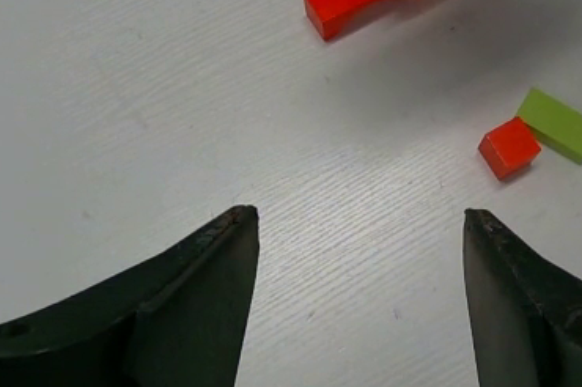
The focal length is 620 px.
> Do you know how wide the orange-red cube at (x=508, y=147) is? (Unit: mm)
~31 mm
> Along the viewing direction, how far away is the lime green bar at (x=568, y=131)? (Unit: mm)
~379 mm
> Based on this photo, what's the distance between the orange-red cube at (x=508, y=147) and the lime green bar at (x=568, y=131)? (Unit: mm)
~45 mm
